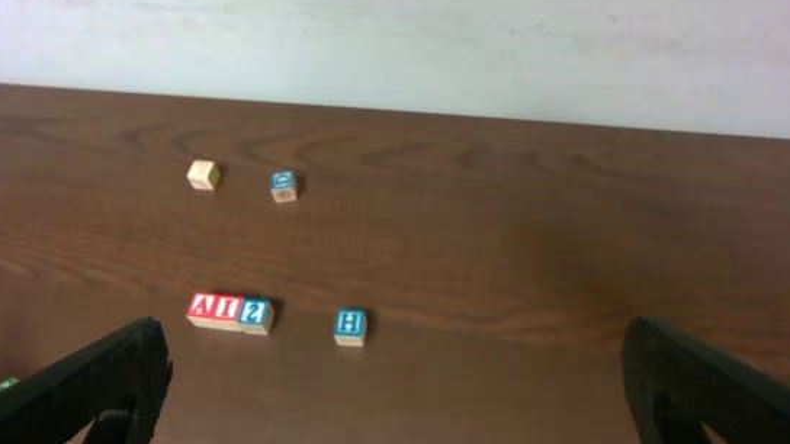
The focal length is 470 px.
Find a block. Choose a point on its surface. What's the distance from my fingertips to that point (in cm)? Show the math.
Where the fingertips would meet: at (386, 353), depth: about 9.5 cm
Block: at (352, 315), depth: about 51.7 cm
Ahead = object depth - fingertip depth = 51.7 - 9.5 = 42.2 cm
Right of the fingertips: about -3.9 cm
Down from the fingertips: about 11.3 cm
Distance = sqrt(ahead^2 + right^2 + down^2) = sqrt(42.2^2 + (-3.9)^2 + 11.3^2) = 43.9 cm
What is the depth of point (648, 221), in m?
0.607
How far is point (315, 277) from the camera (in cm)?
58.1
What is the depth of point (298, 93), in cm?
79.2
